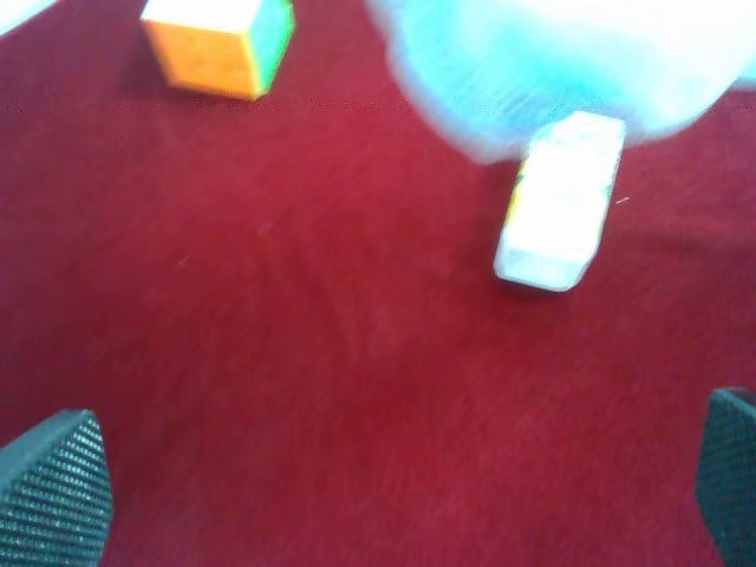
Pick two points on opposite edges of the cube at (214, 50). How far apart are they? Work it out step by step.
Actual size ≈ 8.0 cm
Edge pixels: (154, 50), (286, 50)
Size in pixels = 286 − 154 = 132 px
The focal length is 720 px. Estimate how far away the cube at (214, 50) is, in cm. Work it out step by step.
Depth = focal length × actual size / size in pixels = 720 × 8.0 / 132 = 43.6 cm
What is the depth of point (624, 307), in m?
0.375
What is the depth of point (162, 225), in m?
0.401
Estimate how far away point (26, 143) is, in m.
0.427
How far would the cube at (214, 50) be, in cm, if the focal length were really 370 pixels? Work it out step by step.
Depth = focal length × actual size / size in pixels = 370 × 8.0 / 132 = 22.4 cm
